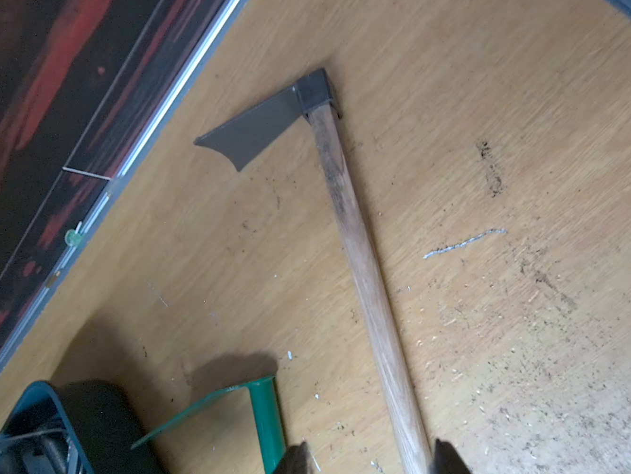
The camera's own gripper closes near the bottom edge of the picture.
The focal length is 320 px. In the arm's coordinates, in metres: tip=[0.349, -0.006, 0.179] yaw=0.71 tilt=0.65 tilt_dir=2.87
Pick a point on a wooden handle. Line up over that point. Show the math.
Wooden handle: at (410, 435)
Where the gripper would land: (447, 363)
Offset right in the picture ≈ -0.025 m
Offset up in the picture ≈ -0.049 m
Picture right, in the arm's axes = (cos(yaw), sin(yaw)) = (cos(0.71), sin(0.71)) = (0.758, 0.652)
Picture up, in the arm's axes = (-sin(yaw), cos(yaw)) = (-0.652, 0.758)
Move = offset right × picture right + offset up × picture up = -0.025 × (0.758, 0.652) + (-0.049) × (-0.652, 0.758) = (0.013, -0.053) m
Target = tip + move = (0.349, -0.006) + (0.013, -0.053) = (0.362, -0.059) m
Distance to move = √(0.013² + (-0.053)²) = 0.055 m
Lined up before moving (within 0.02 m)? 0.055 ≥ 0.02, so no
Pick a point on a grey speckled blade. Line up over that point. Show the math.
Grey speckled blade: at (246, 134)
Where the gripper would land: (447, 363)
Offset right in the picture ≈ -0.178 m
Offset up in the picture ≈ 0.191 m
Picture right, in the arm's axes = (cos(yaw), sin(yaw)) = (cos(0.71), sin(0.71)) = (0.758, 0.652)
Picture up, in the arm's axes = (-sin(yaw), cos(yaw)) = (-0.652, 0.758)
Move = offset right × picture right + offset up × picture up = -0.178 × (0.758, 0.652) + 0.191 × (-0.652, 0.758) = (-0.259, 0.029) m
Target = tip + move = (0.349, -0.006) + (-0.259, 0.029) = (0.090, 0.023) m
Distance to move = √((-0.259)² + 0.029²) = 0.261 m
Lined up before moving (within 0.02 m)? 0.261 ≥ 0.02, so no
